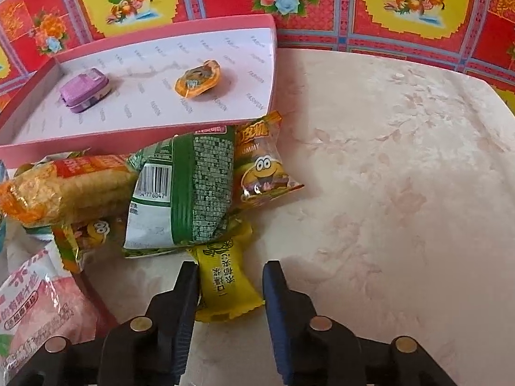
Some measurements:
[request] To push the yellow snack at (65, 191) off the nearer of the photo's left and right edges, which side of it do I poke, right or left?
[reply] Right.
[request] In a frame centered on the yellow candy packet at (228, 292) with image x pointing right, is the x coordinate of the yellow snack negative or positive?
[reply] Negative.
